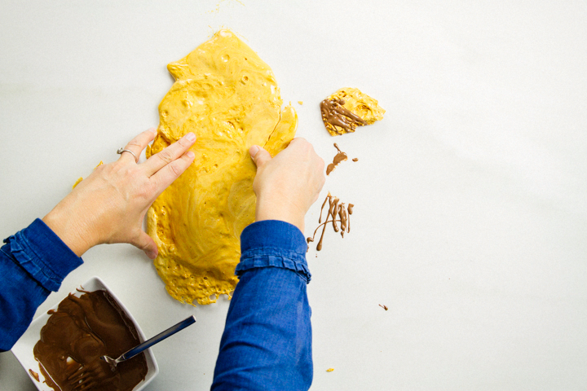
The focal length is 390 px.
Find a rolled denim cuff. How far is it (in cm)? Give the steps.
Position in the image: (273, 248)
Edge pixels: (240, 242), (305, 253)
Size in the image = √((305 − 240)² + (253 − 242)²) = 66 px
Physical size ≈ 7.5 cm
Distance = focal length × physical size / size in the image = 390 × 7.5 / 66 = 44.3 cm
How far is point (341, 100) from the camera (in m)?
0.66
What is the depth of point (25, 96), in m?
0.64
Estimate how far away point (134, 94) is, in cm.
65.0
